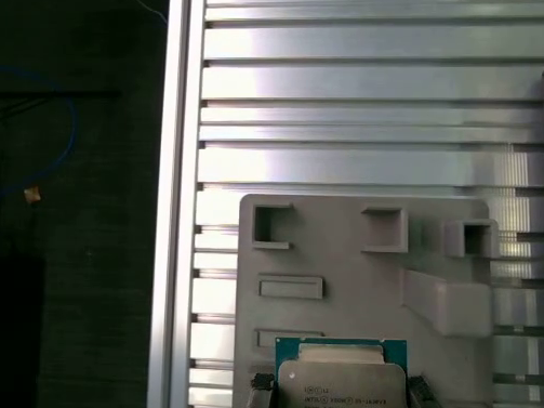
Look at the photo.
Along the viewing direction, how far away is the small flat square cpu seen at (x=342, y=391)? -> 0.15 metres
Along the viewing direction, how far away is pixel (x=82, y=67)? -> 1.46 metres
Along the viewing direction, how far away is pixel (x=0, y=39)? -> 1.49 metres
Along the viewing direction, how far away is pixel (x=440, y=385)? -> 0.37 metres
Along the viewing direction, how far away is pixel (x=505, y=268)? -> 0.37 metres
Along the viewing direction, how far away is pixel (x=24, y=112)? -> 1.46 metres
